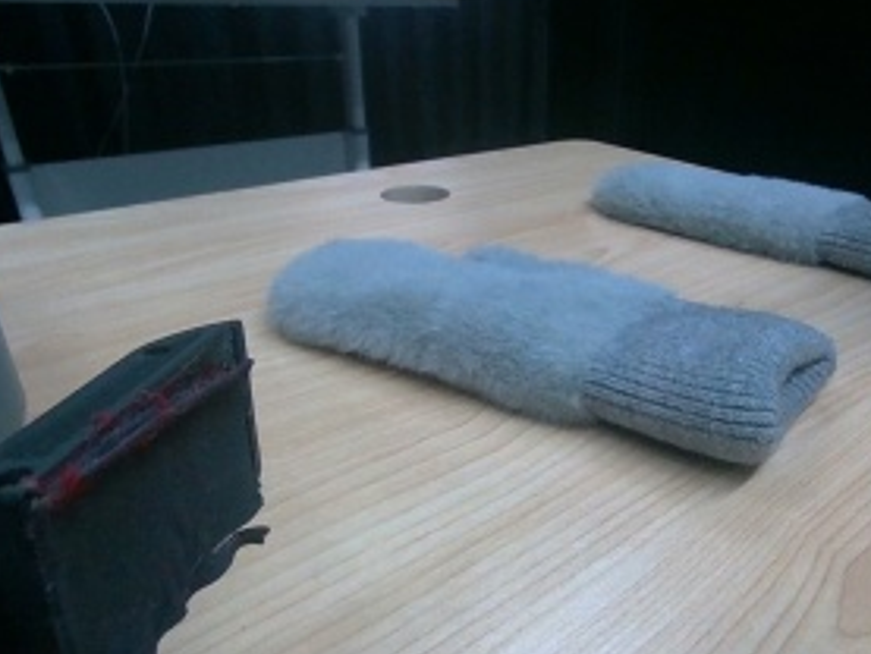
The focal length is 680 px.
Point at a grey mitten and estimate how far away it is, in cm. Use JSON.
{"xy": [567, 341], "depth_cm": 23.4}
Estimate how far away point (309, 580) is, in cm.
16.9
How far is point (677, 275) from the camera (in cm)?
36.6
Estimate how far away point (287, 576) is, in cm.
17.0
